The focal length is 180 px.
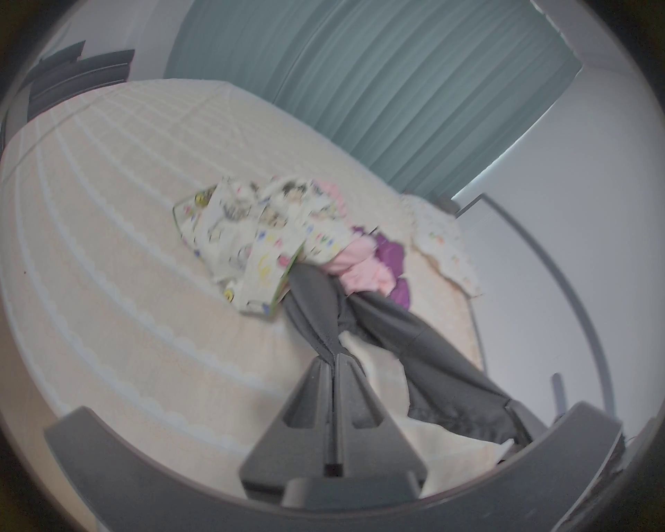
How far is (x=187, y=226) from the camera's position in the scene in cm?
20.4

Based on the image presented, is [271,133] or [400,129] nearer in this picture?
[271,133]

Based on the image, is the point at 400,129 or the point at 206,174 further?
the point at 400,129

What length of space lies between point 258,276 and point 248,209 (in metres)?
0.112

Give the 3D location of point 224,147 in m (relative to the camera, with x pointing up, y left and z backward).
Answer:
(0.309, 0.279, -0.373)

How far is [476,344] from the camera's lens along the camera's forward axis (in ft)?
1.864

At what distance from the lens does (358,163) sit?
1024 mm

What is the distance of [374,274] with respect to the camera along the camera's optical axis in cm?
29.5

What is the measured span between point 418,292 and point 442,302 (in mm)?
174

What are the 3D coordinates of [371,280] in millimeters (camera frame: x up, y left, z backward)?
(-23, -63, -285)

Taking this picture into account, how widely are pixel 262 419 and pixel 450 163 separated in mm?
1804

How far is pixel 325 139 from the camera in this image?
0.964m

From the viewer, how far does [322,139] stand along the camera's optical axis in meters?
0.927

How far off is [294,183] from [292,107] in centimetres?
146.6

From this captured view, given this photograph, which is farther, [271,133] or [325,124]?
[325,124]

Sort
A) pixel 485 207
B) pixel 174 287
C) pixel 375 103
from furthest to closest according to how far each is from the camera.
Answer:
pixel 375 103, pixel 485 207, pixel 174 287

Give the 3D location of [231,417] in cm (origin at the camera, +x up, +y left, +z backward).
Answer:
(-16.4, 10.8, -14.2)

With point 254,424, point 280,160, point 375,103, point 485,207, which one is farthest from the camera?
point 375,103

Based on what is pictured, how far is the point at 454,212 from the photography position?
1154 mm

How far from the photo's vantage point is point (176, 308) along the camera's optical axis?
169 mm

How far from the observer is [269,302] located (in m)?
0.182

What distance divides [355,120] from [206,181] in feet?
4.449

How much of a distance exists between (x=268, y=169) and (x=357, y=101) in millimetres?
1215
